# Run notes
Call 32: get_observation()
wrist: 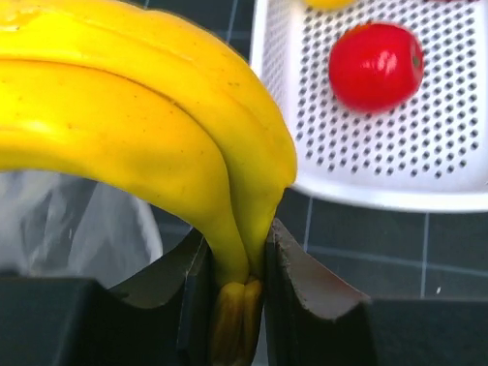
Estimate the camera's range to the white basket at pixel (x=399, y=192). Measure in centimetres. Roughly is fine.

26 centimetres

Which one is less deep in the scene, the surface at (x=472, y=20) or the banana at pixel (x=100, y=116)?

the banana at pixel (x=100, y=116)

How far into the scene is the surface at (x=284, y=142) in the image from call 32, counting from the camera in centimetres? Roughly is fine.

10 centimetres

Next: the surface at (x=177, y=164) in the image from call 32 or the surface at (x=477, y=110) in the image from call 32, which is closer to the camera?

the surface at (x=177, y=164) in the image from call 32

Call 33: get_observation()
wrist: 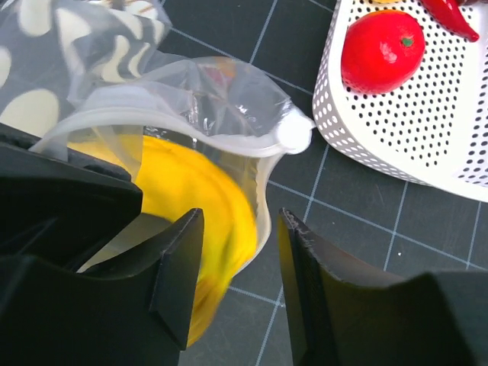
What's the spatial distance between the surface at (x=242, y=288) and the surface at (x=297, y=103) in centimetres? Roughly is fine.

19 centimetres

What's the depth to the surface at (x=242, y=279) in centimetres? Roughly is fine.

28 centimetres

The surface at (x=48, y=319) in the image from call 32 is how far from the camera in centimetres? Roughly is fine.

3 centimetres

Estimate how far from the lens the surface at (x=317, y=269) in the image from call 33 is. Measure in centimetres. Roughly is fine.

8 centimetres

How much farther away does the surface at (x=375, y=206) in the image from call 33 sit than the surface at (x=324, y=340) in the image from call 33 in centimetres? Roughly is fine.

25 centimetres

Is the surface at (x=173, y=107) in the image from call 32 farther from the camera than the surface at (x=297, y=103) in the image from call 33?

no

